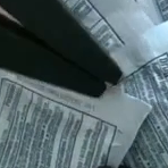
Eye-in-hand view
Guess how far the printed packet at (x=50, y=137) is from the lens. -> 12.4 cm
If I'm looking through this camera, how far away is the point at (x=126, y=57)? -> 10.9 cm
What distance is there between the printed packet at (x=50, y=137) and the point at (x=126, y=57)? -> 3.8 cm
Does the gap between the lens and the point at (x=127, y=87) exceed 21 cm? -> no
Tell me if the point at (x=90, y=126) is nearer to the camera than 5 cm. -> no
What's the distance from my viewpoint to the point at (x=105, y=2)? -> 11.6 cm
